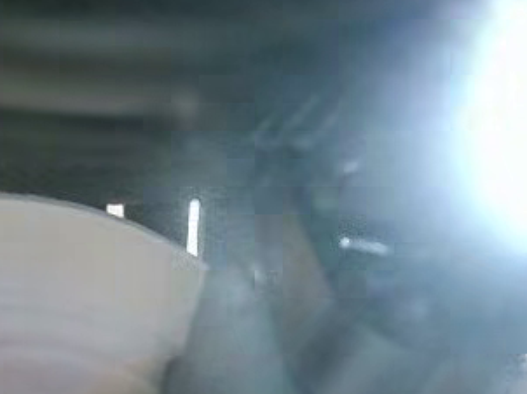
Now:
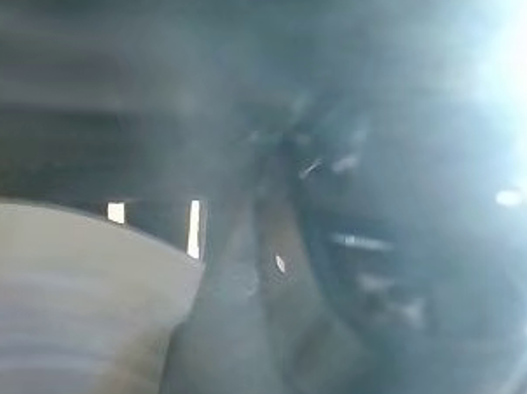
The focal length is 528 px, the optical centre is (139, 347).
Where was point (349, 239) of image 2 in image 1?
moved
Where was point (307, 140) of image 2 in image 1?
moved
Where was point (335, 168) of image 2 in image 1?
moved
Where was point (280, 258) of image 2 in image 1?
moved
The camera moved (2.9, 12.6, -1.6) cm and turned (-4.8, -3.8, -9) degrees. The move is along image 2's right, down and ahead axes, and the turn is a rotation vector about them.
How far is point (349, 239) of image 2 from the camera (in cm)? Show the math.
Same point in image 1: it moved, so can't triangulate
Depth ~ 4.9 cm
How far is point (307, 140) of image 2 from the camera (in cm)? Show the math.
Same point in image 1: it moved, so can't triangulate
Depth ~ 5.0 cm
